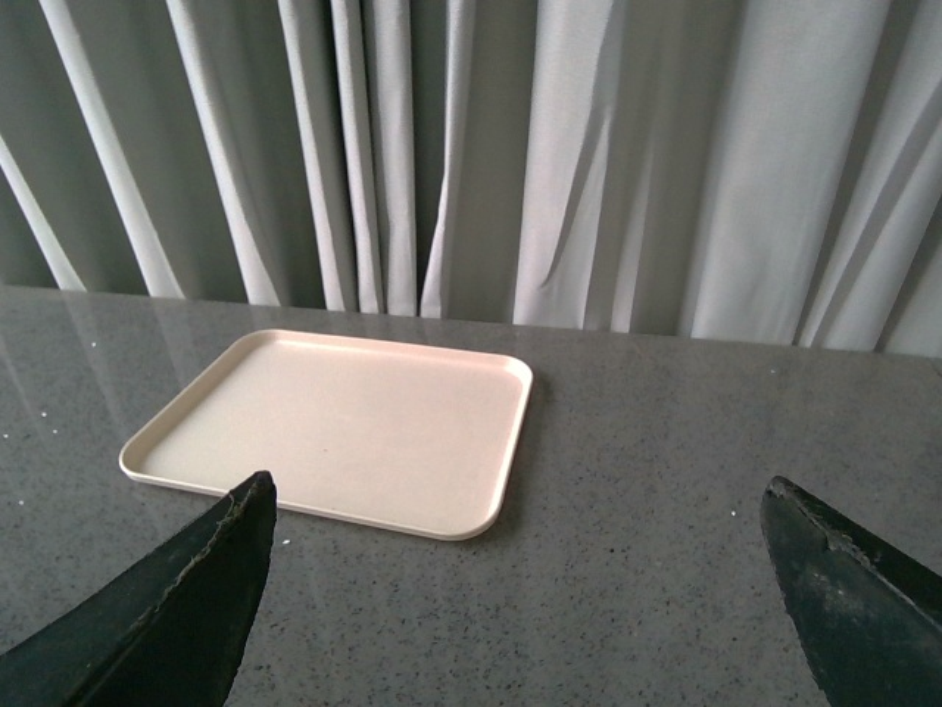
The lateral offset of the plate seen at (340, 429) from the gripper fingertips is twelve centimetres to the left.
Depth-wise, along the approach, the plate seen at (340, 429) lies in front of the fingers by thirty-three centimetres.
